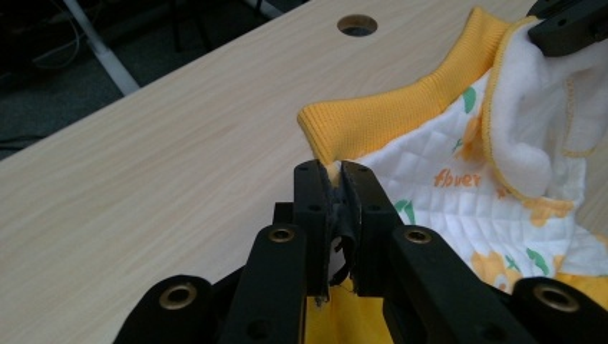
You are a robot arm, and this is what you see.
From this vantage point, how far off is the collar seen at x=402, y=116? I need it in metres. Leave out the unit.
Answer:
0.114
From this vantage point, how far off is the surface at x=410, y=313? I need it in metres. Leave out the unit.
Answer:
0.066
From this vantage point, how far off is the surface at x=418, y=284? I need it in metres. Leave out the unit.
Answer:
0.058
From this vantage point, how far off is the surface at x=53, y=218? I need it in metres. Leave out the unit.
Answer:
0.249
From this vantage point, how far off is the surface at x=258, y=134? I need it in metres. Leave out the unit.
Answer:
0.292
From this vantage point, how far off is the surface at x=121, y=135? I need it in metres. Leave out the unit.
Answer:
0.295
